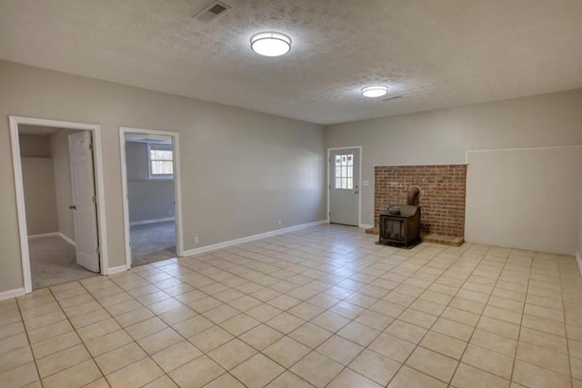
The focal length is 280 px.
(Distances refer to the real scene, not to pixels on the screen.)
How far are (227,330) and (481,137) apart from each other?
5.47 meters

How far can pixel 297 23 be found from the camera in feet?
7.89

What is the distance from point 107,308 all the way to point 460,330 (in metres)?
3.56

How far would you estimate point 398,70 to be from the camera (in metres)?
3.56

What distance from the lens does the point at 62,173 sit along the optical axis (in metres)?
6.12

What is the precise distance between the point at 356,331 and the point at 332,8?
2744 mm

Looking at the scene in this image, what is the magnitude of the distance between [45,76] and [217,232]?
332 centimetres

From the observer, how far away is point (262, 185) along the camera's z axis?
6187mm

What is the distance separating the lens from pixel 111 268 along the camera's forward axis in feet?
13.5

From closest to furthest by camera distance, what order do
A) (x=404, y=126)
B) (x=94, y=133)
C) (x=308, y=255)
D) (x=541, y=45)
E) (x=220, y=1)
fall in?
(x=220, y=1) → (x=541, y=45) → (x=94, y=133) → (x=308, y=255) → (x=404, y=126)

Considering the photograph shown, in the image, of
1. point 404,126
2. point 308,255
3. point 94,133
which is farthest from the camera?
point 404,126

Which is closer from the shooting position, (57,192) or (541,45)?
(541,45)

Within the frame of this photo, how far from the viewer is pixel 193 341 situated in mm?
2448

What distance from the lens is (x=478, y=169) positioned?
533 cm

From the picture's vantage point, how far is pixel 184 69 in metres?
3.53

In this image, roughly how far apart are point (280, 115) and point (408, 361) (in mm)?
5392

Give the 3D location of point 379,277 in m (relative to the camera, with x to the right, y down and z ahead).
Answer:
(1.21, 1.13, 3.82)

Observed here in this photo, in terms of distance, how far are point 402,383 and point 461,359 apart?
60 cm

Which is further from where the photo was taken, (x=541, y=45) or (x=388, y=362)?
(x=541, y=45)

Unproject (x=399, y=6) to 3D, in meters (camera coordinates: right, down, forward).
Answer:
(0.84, -1.45, 2.16)

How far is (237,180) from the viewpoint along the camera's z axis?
5.67m

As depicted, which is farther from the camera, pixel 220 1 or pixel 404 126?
pixel 404 126

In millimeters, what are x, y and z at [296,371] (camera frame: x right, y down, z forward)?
(39, 1299, 2069)
